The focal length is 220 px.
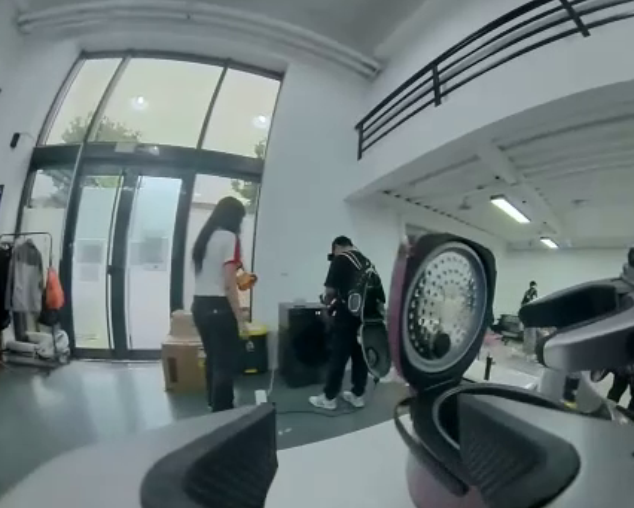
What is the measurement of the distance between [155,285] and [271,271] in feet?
4.893

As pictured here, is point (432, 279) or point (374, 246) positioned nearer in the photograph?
point (432, 279)

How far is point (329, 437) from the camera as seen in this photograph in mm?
1297

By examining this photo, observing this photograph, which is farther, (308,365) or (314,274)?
(314,274)

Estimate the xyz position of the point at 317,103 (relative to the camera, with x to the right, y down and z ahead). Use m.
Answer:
(-0.069, -2.354, 3.324)

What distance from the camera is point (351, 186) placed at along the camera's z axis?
317.3 cm

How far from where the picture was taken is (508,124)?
3.886 ft

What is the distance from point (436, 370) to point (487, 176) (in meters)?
2.996

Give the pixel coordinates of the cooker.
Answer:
[445, 504]

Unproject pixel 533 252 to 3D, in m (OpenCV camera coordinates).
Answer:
(5.448, -0.246, 4.175)

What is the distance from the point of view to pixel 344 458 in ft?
1.212

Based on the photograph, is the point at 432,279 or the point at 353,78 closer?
the point at 432,279

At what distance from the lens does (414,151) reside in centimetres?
204.1

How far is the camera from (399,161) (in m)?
2.249

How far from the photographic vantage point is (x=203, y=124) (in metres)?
2.946

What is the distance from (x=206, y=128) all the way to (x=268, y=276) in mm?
2226

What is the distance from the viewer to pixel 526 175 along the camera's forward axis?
1.979 meters

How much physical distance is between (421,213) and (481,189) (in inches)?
50.12
